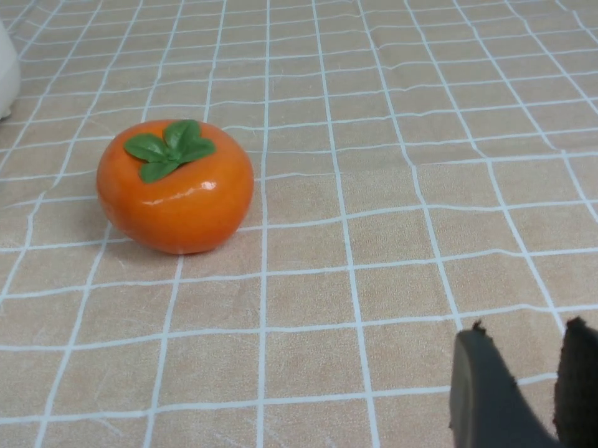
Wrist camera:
[INFO] the spot at column 488, row 409 or the spot at column 524, row 126 in front: spot at column 488, row 409
[INFO] the spot at column 572, row 396 depth estimate (cm): 10
[INFO] the spot at column 317, row 55 camera depth (cm): 51
[INFO] the spot at column 123, row 68 depth value (cm): 52
